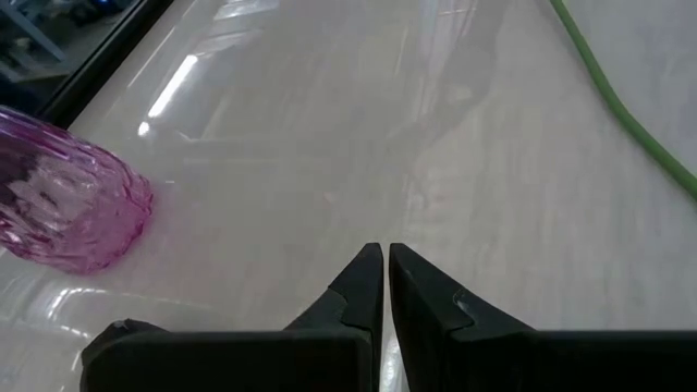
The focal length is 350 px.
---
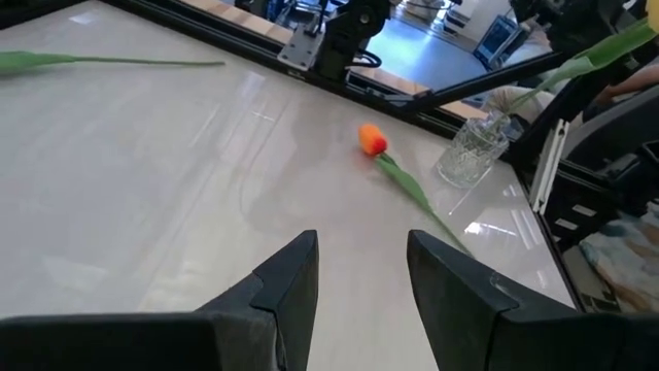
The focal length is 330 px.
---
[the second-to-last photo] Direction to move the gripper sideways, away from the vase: right.
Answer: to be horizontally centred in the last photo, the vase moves left.
